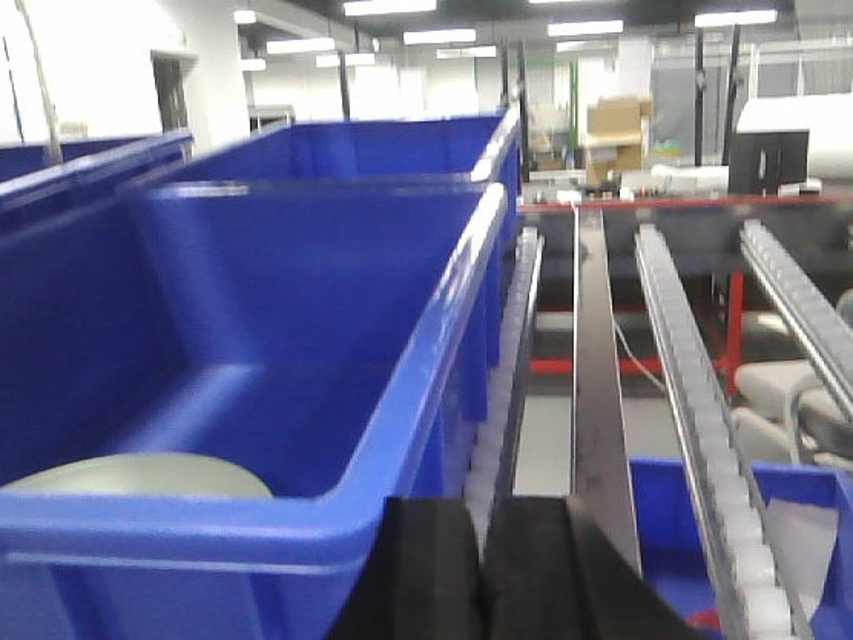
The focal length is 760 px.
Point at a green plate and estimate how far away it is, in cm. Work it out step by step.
Pixel: (140, 476)
Edges: (42, 471), (258, 477)
Size in the image = sqrt((258 - 42)^2 + (477 - 471)^2) = 216 px
True size: about 14.1 cm
Distance from the camera = focal length * true size / size in the image = 760 * 14.1 / 216 = 49.6 cm
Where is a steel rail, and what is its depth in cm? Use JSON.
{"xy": [599, 385], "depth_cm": 62.5}
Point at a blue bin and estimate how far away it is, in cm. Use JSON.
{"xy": [224, 528], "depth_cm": 23.2}
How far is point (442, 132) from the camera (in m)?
1.049
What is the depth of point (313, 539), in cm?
22.9
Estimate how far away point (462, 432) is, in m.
0.557
